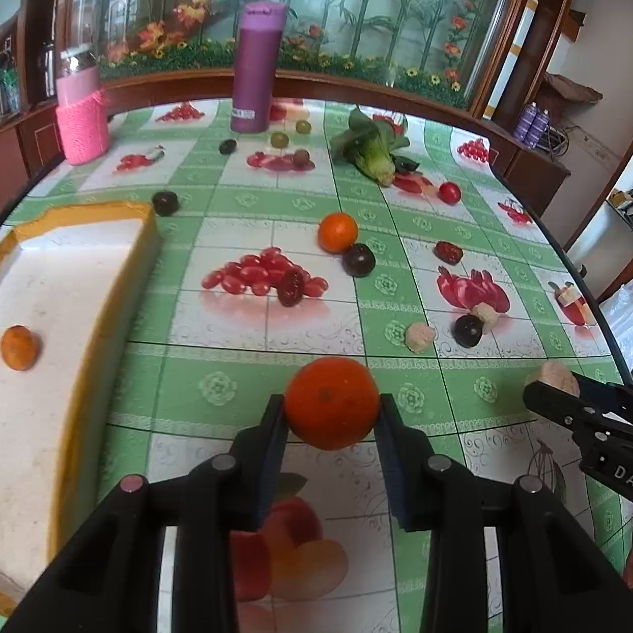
<question>Rebuilding this photo as paper cutout layers, should the orange seen at (x=333, y=397) be placed in front of the purple bottle seen at (x=256, y=73)?</question>
<answer>Yes</answer>
<question>If a fog effect that thickens with distance were added to this image, which of the purple bottle seen at (x=256, y=73) or the orange seen at (x=333, y=397) would look more washed out?</question>
<answer>The purple bottle</answer>
